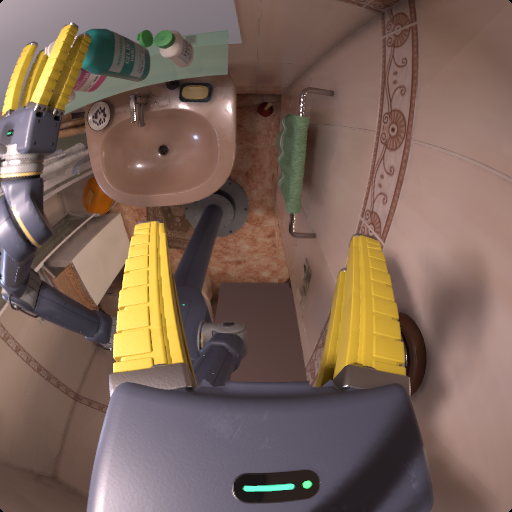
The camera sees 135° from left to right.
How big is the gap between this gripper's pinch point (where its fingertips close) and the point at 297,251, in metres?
0.755

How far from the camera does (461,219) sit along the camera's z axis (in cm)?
12.9

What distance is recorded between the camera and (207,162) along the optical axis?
83.4 cm

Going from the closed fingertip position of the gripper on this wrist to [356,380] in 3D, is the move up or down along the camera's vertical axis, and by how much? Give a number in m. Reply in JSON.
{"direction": "down", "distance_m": 0.040}

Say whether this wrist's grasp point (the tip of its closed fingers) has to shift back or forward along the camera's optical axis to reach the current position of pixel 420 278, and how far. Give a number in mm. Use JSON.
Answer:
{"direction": "forward", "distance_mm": 44}

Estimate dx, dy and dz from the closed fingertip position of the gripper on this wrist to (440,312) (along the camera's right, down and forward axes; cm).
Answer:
(18.0, 5.8, 0.7)

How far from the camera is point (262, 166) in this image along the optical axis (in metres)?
1.554

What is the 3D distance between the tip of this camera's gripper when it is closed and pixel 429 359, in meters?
0.211

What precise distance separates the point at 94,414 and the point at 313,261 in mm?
2489

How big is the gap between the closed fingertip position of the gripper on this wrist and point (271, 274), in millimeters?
2037

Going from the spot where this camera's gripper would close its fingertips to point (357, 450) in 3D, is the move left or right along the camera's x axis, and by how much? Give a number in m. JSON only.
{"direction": "right", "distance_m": 0.023}

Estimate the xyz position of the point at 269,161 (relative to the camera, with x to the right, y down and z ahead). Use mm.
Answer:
(102, -715, 1531)

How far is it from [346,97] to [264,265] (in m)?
1.822

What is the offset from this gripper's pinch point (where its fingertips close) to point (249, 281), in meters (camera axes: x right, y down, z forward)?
(-0.069, 0.265, 2.075)

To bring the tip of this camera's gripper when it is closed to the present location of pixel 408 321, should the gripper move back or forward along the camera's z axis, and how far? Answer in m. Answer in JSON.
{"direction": "forward", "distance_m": 0.047}

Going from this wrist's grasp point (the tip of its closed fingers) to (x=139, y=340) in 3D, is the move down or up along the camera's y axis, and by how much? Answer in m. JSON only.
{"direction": "down", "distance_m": 0.030}

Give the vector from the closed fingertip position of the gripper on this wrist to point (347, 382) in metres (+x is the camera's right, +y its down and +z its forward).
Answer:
(0.025, 0.040, -0.095)

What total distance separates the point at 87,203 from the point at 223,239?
124.4 centimetres

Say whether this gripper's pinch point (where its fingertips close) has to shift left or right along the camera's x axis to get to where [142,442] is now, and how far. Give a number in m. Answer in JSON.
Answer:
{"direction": "left", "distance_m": 0.028}

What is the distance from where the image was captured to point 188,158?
0.866m
